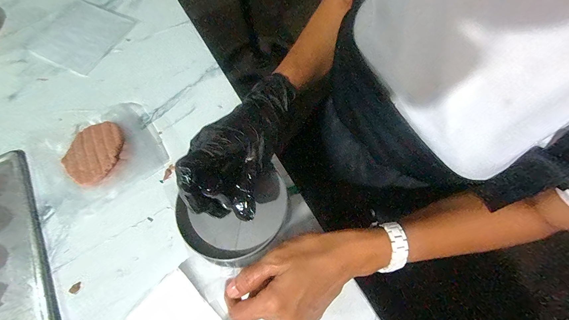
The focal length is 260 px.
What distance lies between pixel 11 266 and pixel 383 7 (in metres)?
0.466

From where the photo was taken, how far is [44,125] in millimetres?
358

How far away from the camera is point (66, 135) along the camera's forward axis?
1.141 ft

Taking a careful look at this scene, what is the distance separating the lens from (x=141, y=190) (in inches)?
12.73

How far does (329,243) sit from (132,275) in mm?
219

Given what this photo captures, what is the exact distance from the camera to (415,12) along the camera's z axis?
190mm

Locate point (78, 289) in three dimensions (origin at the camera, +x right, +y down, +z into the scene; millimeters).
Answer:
(-223, 141, 281)

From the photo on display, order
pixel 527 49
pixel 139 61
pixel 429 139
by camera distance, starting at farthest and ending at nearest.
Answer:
pixel 139 61, pixel 429 139, pixel 527 49

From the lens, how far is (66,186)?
320mm

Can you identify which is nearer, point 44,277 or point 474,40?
point 474,40

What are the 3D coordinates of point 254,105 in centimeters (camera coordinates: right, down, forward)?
(-3.1, -5.6, 26.5)

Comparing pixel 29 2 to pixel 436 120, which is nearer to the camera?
pixel 436 120

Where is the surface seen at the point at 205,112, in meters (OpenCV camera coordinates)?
(-0.113, -0.068, 0.370)

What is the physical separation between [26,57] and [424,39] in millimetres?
575

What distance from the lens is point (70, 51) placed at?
1.363 ft

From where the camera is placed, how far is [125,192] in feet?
1.053

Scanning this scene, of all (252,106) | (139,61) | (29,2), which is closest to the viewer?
(252,106)

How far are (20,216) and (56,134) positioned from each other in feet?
0.358

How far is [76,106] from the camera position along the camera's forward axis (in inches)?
14.80

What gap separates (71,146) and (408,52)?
0.400 m

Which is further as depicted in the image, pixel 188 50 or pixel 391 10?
pixel 188 50

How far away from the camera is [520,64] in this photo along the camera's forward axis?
0.157 m
